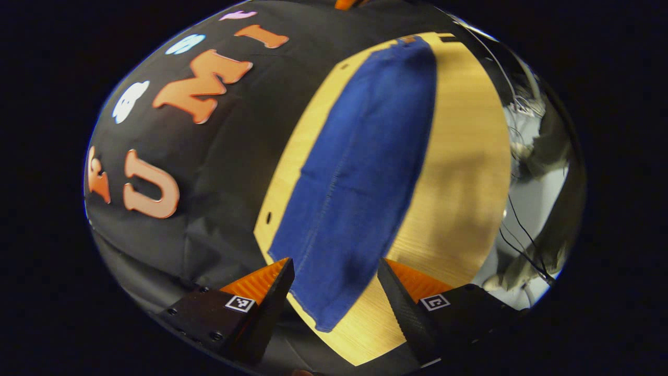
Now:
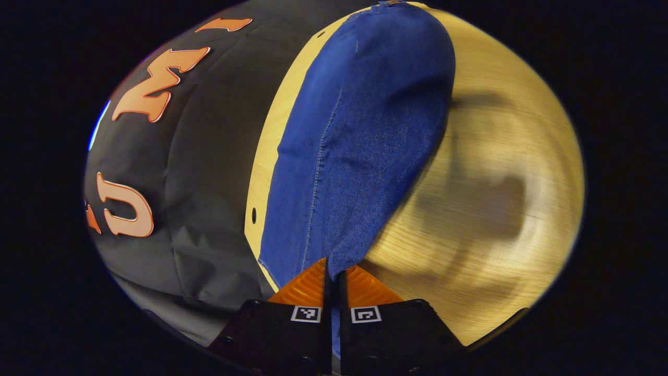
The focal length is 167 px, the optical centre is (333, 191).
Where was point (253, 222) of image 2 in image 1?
[267, 223]
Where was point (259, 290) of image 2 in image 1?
hidden
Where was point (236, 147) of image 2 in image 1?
[261, 159]
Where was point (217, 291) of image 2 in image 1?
[216, 278]
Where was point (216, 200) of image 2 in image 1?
[237, 200]
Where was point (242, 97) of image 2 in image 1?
[273, 118]
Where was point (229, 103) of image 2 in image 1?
[262, 121]
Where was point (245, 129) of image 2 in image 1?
[271, 145]
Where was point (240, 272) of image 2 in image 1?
[242, 264]
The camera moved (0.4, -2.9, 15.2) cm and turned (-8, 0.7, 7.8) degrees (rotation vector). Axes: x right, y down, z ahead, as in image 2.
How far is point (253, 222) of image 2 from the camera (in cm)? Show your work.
Match in image 1: (267, 223)
Lens distortion: too large to triangulate
Depth by eye ≈ 55.1 cm
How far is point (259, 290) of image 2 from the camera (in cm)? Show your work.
Match in image 1: hidden, so can't triangulate
Depth by eye ≈ 61.1 cm
